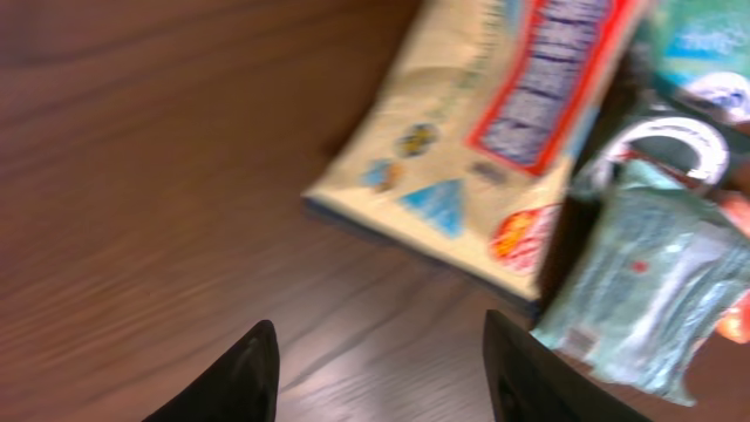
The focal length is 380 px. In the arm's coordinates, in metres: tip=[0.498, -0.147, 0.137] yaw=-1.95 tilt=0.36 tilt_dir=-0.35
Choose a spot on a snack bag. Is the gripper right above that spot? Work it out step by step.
Snack bag: pixel (449, 174)
Going straight down, the gripper lands at: (375, 250)
Offset right in the picture: about 0.035 m
Offset up in the picture: about 0.045 m
Picture right, in the arm's axes = (cos(yaw), sin(yaw)) = (cos(-1.95), sin(-1.95)) = (-0.370, -0.929)
Picture up, in the arm's axes = (-sin(yaw), cos(yaw)) = (0.929, -0.370)
Move = offset right * picture right + offset up * picture up = 0.035 * (-0.370, -0.929) + 0.045 * (0.929, -0.370) = (0.029, -0.049) m
Target = tip + move = (0.498, -0.147) + (0.029, -0.049) = (0.527, -0.196) m
Length of the move = sqrt(0.029^2 + (-0.049)^2) = 0.057 m
Lined up (within 0.02 m)? 0.057 >= 0.02, so no
